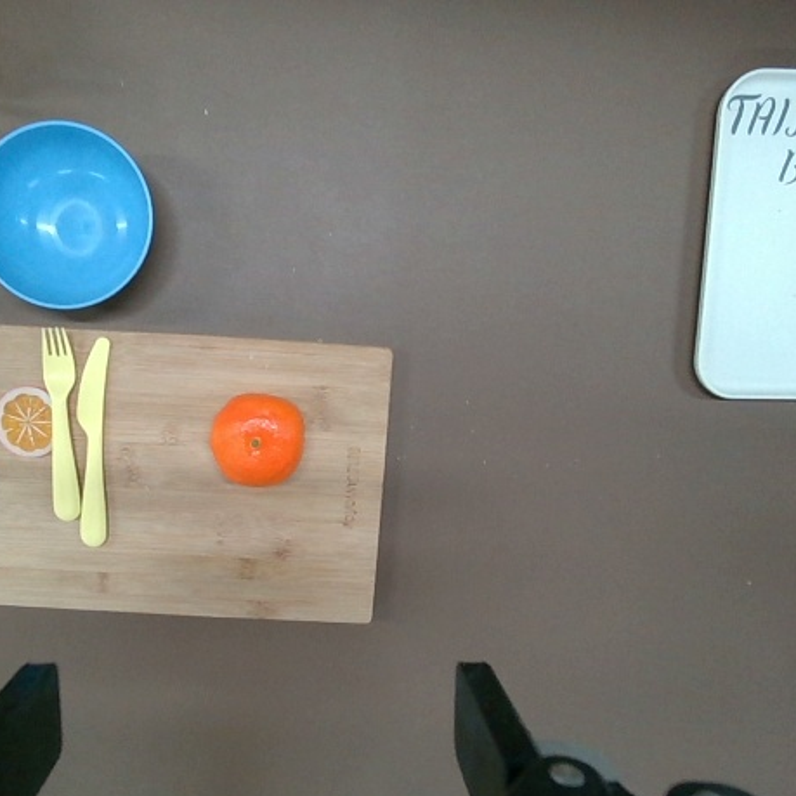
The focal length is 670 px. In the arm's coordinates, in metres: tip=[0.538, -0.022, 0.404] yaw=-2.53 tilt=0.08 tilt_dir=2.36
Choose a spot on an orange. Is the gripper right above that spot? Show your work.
Orange: pixel (259, 425)
Going straight down, the gripper lands at: (282, 429)
Gap right in the picture: about -0.017 m
Gap up in the picture: about 0.003 m
Picture right, in the arm's axes = (cos(yaw), sin(yaw)) = (cos(-2.53), sin(-2.53)) = (-0.819, -0.574)
Picture up, in the arm's axes = (-sin(yaw), cos(yaw)) = (0.574, -0.819)
Move = gap right * picture right + gap up * picture up = -0.017 * (-0.819, -0.574) + 0.003 * (0.574, -0.819) = (0.016, 0.007) m
Target = tip + move = (0.538, -0.022) + (0.016, 0.007) = (0.554, -0.015) m
Distance to move = sqrt(0.016^2 + 0.007^2) = 0.017 m
Lined up (within 0.02 m)? 0.017 < 0.02, so yes
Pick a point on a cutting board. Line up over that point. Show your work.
Cutting board: pixel (202, 545)
Going straight down, the gripper lands at: (282, 429)
Gap right in the picture: about -0.071 m
Gap up in the picture: about -0.107 m
Picture right, in the arm's axes = (cos(yaw), sin(yaw)) = (cos(-2.53), sin(-2.53)) = (-0.819, -0.574)
Picture up, in the arm's axes = (-sin(yaw), cos(yaw)) = (0.574, -0.819)
Move = gap right * picture right + gap up * picture up = -0.071 * (-0.819, -0.574) + (-0.107) * (0.574, -0.819) = (-0.003, 0.128) m
Target = tip + move = (0.538, -0.022) + (-0.003, 0.128) = (0.535, 0.106) m
Distance to move = sqrt((-0.003)^2 + 0.128^2) = 0.128 m
Already lined up (within 0.02 m)? 0.128 >= 0.02, so no
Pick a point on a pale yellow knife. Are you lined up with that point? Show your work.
Pale yellow knife: pixel (94, 380)
Going straight down, the gripper lands at: (282, 429)
Gap right in the picture: about -0.152 m
Gap up in the picture: about 0.034 m
Picture right, in the arm's axes = (cos(yaw), sin(yaw)) = (cos(-2.53), sin(-2.53)) = (-0.819, -0.574)
Picture up, in the arm's axes = (-sin(yaw), cos(yaw)) = (0.574, -0.819)
Move = gap right * picture right + gap up * picture up = -0.152 * (-0.819, -0.574) + 0.034 * (0.574, -0.819) = (0.144, 0.059) m
Target = tip + move = (0.538, -0.022) + (0.144, 0.059) = (0.682, 0.037) m
Distance to move = sqrt(0.144^2 + 0.059^2) = 0.156 m
Lined up (within 0.02 m)? 0.156 >= 0.02, so no
